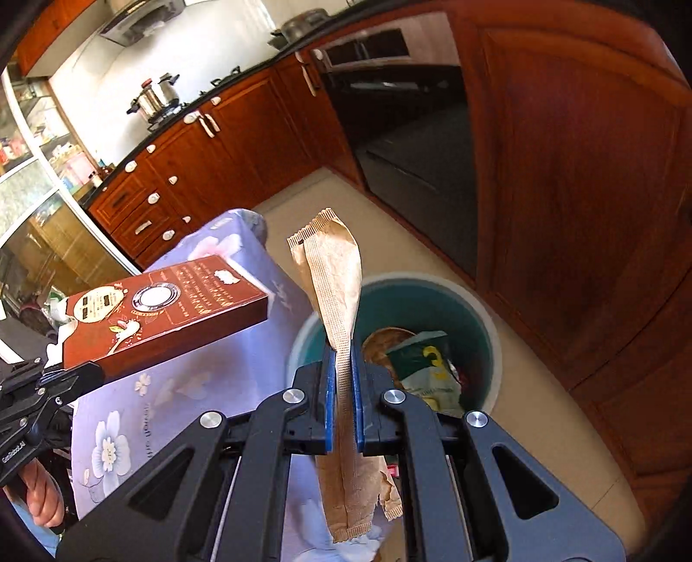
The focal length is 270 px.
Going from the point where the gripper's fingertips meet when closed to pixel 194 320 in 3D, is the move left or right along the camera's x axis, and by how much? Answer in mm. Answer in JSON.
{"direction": "left", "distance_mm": 99}

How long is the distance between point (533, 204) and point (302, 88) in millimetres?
959

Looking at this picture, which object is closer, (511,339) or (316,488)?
(316,488)

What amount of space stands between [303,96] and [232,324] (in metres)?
1.085

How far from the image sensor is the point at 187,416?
229mm

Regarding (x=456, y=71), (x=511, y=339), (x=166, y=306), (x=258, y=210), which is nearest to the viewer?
(x=166, y=306)

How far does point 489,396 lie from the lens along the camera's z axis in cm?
19.4

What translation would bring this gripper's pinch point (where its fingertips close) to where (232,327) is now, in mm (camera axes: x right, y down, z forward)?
(-82, -1, 51)

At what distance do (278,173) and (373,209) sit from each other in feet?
1.897

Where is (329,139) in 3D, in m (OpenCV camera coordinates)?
(-0.056, -0.584, 1.008)

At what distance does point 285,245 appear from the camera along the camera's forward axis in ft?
3.840

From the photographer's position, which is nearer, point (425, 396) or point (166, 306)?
point (166, 306)

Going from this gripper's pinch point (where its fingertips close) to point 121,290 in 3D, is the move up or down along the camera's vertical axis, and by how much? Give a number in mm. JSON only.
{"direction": "up", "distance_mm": 27}

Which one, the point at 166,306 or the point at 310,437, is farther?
the point at 166,306

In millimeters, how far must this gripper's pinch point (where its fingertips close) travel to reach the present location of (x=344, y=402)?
31

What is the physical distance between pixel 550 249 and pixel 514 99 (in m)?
0.224

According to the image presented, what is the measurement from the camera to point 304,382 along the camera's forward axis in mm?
90

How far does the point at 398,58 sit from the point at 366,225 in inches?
29.28

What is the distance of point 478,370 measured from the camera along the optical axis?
25.5cm

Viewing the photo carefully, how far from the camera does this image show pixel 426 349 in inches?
11.57

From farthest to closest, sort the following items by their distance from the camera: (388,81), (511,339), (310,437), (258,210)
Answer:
(258,210)
(511,339)
(388,81)
(310,437)

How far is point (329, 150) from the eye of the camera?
1.105 m

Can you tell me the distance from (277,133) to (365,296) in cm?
118.2

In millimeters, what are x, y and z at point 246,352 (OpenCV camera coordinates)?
(-103, 78, 261)

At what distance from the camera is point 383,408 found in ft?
0.248

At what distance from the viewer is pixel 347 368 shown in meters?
0.106

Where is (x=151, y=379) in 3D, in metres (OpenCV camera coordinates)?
(-0.270, 0.143, 0.283)
